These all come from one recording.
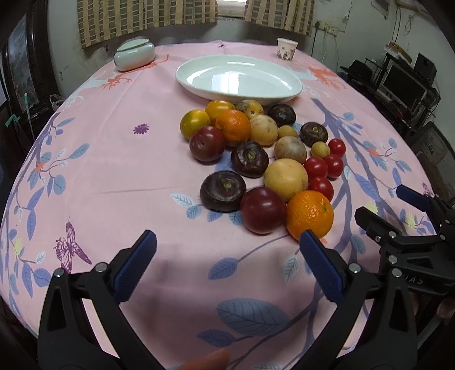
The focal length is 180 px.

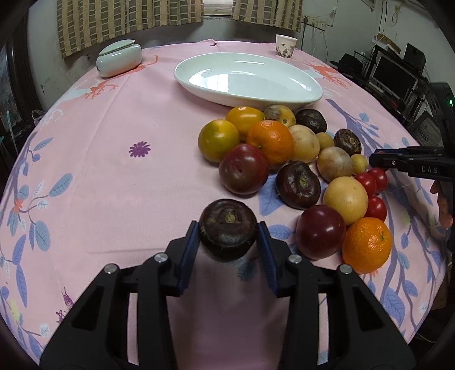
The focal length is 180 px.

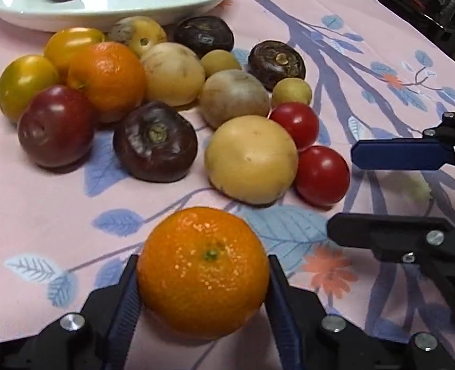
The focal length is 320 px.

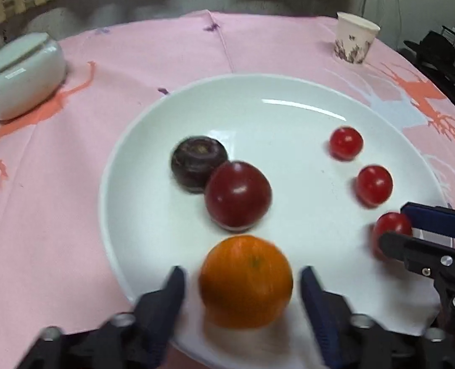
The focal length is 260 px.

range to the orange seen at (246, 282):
10.1 centimetres
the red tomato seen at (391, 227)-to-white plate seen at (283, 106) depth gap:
10.2 centimetres
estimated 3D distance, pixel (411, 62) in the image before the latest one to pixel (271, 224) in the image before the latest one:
31.5 centimetres
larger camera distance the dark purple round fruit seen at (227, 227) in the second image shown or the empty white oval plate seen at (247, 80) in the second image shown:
the empty white oval plate
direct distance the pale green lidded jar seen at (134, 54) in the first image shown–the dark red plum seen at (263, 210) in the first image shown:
54.5 centimetres
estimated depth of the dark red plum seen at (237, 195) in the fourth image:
14.2 centimetres
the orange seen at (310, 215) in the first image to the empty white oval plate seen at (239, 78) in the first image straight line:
33.0 centimetres
